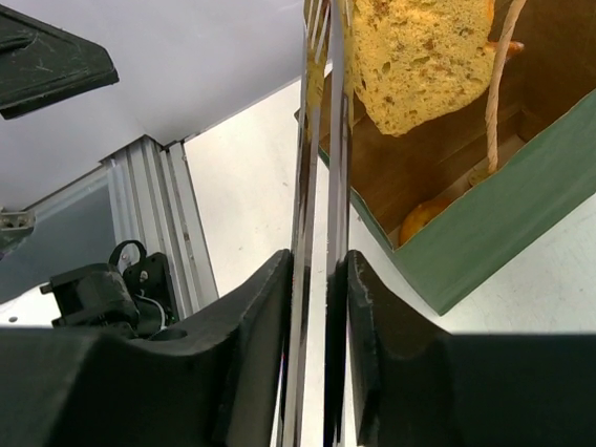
After a left-right mirror of this image, would the part of the bag @ (560, 123) sit in the left or right half?
left
In a sideways sweep starting at the far left edge of the camera view, does the gripper line up with the speckled bread slice @ (423, 18) before or after its current spot?
after
